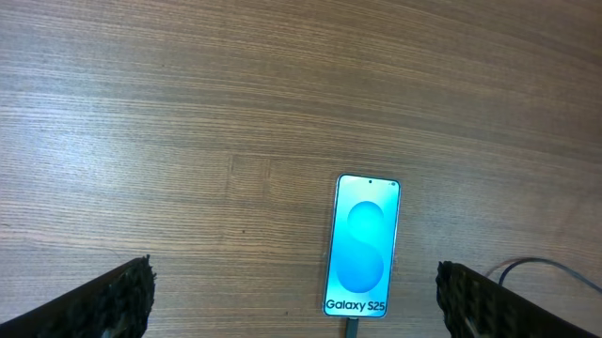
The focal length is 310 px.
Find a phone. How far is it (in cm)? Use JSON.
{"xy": [369, 195], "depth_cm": 31.7}
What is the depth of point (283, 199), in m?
0.31
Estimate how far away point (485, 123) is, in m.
0.36
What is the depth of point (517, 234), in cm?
36.5
